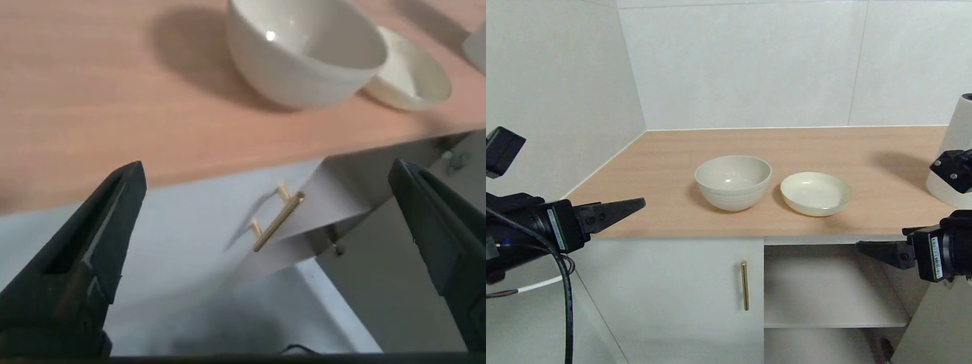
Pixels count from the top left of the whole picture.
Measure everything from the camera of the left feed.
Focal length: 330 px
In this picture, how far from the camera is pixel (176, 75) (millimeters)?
275 mm.

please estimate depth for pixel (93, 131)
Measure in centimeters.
21.1 cm.

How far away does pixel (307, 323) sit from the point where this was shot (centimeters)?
101.2 cm.

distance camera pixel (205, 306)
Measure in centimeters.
92.2 cm.

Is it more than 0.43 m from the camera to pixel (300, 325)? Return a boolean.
True

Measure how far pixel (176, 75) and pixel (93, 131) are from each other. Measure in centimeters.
9.4 cm.

